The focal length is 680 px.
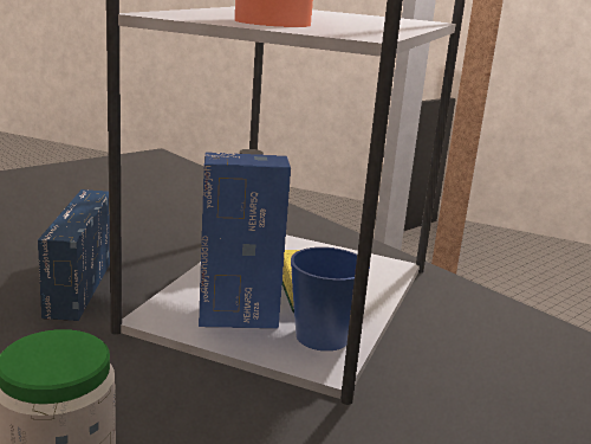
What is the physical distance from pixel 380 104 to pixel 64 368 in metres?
0.306

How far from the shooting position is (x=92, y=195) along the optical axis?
0.834 metres

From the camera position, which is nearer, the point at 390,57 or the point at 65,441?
the point at 65,441

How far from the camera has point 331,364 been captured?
2.220 ft

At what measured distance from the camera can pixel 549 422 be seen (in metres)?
0.635

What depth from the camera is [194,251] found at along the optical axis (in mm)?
930

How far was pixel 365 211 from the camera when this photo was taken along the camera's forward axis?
56.8 cm

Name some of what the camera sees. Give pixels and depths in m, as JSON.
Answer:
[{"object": "box", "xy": [75, 256], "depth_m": 0.706}, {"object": "jar", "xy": [54, 412], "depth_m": 0.465}, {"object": "cup", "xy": [323, 296], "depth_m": 0.667}]

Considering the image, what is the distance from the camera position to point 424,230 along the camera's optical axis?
90.1cm

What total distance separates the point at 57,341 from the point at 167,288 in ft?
0.948

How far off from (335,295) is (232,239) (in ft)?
0.386

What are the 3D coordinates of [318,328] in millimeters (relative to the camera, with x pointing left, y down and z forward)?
(-23, 106, 686)

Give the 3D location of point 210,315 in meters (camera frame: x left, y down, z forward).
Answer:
(0.089, 0.098, 0.718)

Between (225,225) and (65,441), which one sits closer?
(65,441)

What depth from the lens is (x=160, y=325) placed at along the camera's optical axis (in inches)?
28.34

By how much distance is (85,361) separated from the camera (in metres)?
0.491

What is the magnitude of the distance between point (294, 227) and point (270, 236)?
1.152 feet
